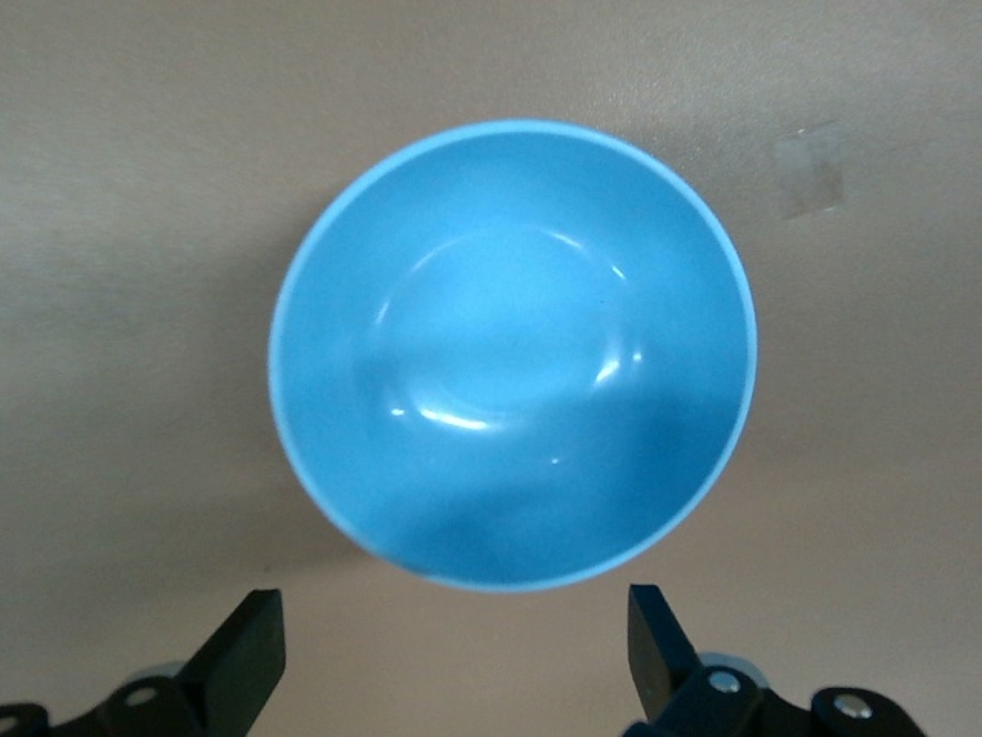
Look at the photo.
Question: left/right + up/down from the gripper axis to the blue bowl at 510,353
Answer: Right by 0.015 meters, up by 0.066 meters.

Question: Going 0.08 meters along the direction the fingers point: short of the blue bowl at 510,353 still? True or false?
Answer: False.

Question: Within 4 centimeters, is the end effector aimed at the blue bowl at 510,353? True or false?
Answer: False.

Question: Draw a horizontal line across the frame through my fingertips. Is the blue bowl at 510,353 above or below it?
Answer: Above.

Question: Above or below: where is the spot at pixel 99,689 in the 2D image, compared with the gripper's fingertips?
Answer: Below.

